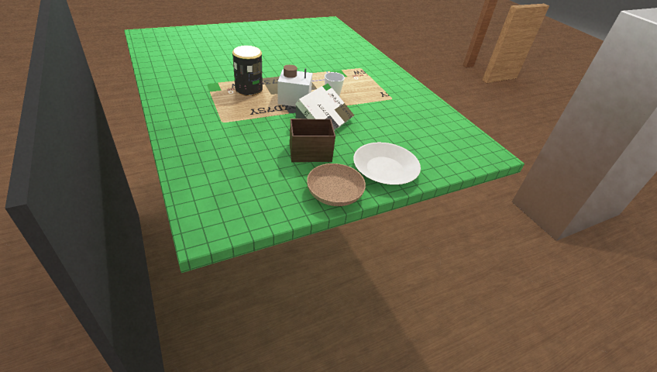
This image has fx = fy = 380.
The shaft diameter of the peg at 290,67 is 0.035 m.
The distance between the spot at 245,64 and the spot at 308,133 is 0.265 m.
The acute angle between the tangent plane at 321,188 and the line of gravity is 90 degrees.
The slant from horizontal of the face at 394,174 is 1 degree.
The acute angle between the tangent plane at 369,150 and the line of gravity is 58 degrees.
